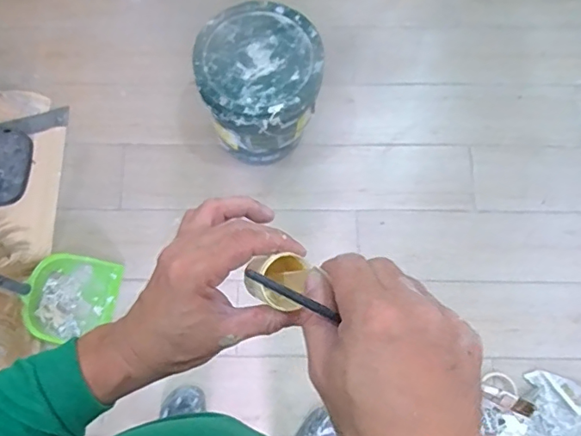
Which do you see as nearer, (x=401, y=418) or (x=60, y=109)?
(x=401, y=418)

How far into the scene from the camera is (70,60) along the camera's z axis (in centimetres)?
154.4

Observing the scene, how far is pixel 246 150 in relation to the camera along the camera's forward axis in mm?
1406

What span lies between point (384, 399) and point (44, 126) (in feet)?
4.932

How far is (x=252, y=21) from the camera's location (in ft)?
4.215

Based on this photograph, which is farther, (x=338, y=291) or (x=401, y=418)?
(x=338, y=291)

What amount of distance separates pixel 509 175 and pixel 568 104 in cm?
31.1

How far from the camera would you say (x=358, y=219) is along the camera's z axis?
148.0 centimetres

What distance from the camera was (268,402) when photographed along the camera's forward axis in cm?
131.9

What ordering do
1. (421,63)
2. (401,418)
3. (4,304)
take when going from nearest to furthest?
(401,418)
(4,304)
(421,63)

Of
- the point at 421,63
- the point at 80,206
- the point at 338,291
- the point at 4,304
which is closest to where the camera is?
the point at 338,291

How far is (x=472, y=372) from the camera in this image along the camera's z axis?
0.896 ft

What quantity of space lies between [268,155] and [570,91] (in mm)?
942

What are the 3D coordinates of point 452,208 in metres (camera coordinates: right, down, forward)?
(0.449, -0.025, 1.478)

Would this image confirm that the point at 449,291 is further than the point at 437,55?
No

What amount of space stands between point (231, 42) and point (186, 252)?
102.0cm

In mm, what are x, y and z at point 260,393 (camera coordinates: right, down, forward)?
(-78, 455, 1317)

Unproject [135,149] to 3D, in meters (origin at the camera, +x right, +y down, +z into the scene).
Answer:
(-0.458, -0.202, 1.516)

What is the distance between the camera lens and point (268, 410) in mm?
1317

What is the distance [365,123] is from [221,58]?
50.1 cm

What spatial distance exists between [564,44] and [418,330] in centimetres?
173.8

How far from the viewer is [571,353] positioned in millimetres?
1376

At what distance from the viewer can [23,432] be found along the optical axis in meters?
0.325
